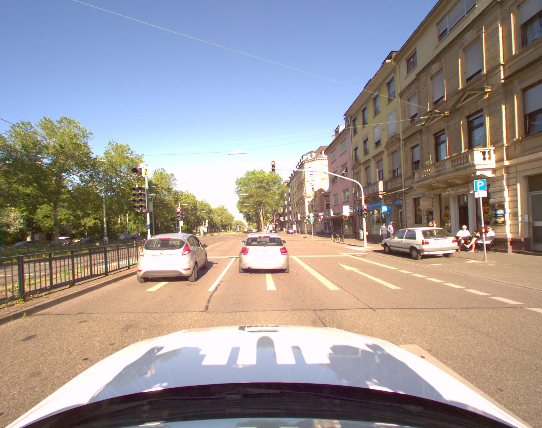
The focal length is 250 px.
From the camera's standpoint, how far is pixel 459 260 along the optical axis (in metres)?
10.8

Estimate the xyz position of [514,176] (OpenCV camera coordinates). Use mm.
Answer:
(10659, -1583, 11917)

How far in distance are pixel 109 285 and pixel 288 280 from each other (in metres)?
5.16

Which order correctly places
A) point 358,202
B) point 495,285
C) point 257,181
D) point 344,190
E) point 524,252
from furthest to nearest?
point 257,181 > point 344,190 > point 358,202 > point 524,252 > point 495,285

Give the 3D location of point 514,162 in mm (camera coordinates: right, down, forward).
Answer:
(10518, -2151, 11794)

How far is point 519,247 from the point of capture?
11606 millimetres

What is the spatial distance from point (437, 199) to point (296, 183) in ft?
170

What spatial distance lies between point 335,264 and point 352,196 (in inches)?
821

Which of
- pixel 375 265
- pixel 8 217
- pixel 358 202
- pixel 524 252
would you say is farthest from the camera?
pixel 8 217

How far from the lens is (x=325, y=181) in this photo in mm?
53352

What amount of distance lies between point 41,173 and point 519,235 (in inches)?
1624

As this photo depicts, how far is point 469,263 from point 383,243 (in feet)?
15.6

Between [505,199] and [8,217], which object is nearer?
[505,199]

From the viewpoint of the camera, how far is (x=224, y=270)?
9.12 meters

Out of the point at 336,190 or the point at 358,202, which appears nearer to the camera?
the point at 358,202

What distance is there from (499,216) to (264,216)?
6157 cm

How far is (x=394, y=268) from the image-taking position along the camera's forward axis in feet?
31.5

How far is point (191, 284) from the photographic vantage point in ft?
22.6

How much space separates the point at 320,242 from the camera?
1011 inches

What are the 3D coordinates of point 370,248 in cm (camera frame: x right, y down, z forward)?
(664, 238, 1738)

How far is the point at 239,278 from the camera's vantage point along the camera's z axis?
7.63 meters

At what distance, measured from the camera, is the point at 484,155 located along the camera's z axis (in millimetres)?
13034

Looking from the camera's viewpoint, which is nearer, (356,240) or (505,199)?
(505,199)
